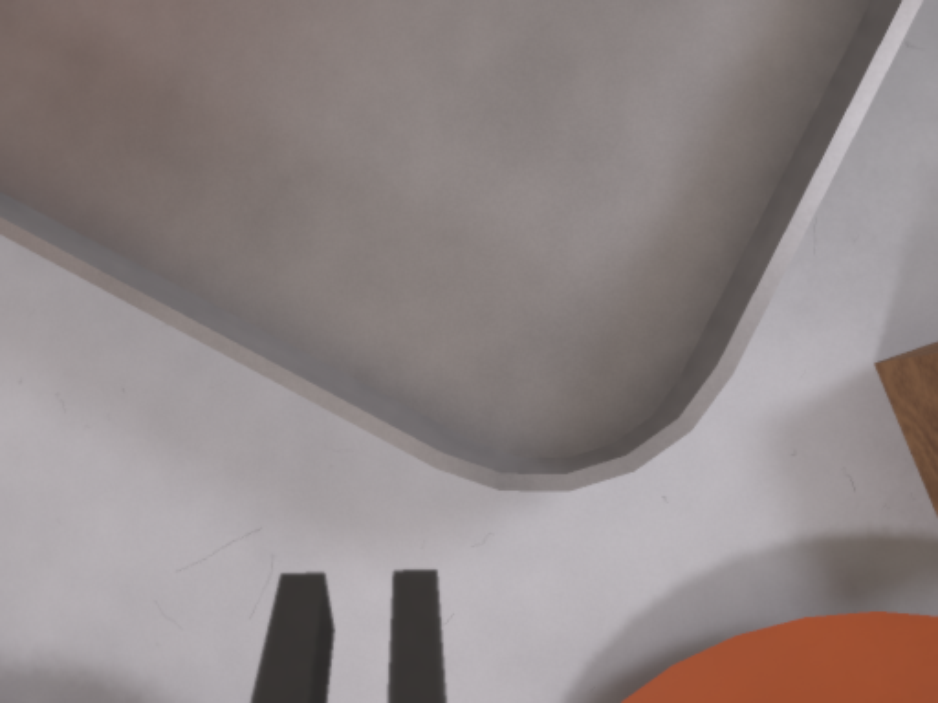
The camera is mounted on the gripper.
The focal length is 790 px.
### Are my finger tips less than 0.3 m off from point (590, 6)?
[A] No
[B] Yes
[B] Yes

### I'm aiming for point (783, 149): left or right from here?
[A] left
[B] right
[B] right

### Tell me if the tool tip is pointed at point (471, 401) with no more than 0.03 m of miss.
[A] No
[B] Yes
[A] No

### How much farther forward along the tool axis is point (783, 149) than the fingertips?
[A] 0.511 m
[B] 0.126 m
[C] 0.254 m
[B] 0.126 m

